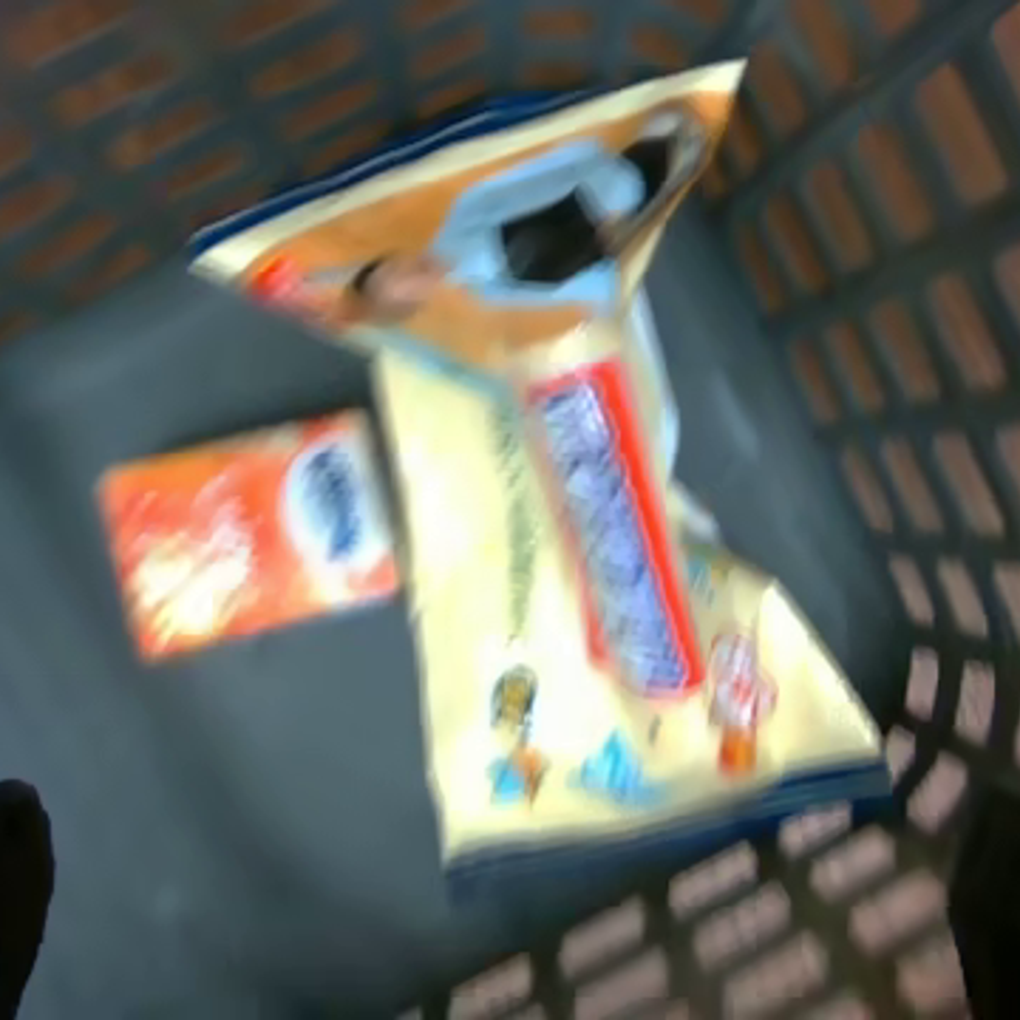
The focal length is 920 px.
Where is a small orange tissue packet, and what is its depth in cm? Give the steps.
Pixel: (247, 525)
Edges: (118, 567), (382, 501)
Size in the image = sqrt((382 - 118)**2 + (567 - 501)**2) = 272 px
Real size ~ 7.7 cm
Depth = focal length * real size / size in the image = 920 * 7.7 / 272 = 26.0 cm
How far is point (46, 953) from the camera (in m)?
0.285
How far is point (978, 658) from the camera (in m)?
0.244
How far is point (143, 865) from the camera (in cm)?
28.5
